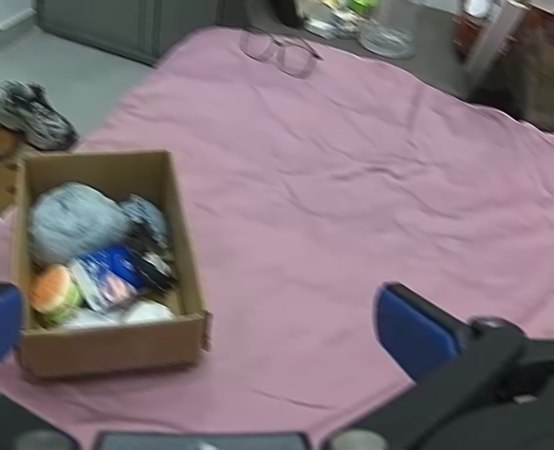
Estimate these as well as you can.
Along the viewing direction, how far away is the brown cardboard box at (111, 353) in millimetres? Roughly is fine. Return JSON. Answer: {"answer_mm": 417}
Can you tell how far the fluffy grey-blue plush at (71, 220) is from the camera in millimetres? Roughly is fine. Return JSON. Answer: {"answer_mm": 471}
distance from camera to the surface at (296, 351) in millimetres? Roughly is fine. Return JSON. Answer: {"answer_mm": 502}
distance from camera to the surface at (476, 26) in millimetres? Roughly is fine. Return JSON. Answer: {"answer_mm": 971}
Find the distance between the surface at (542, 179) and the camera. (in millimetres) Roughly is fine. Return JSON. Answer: {"answer_mm": 737}
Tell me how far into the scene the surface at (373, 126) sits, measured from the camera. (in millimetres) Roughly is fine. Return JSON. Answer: {"answer_mm": 768}
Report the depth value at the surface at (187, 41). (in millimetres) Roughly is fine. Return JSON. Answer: {"answer_mm": 860}
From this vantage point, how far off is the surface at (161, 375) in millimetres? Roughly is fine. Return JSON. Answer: {"answer_mm": 466}
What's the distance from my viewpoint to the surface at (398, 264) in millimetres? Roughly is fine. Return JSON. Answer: {"answer_mm": 590}
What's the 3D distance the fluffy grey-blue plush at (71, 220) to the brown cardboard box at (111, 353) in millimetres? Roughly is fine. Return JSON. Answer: {"answer_mm": 134}
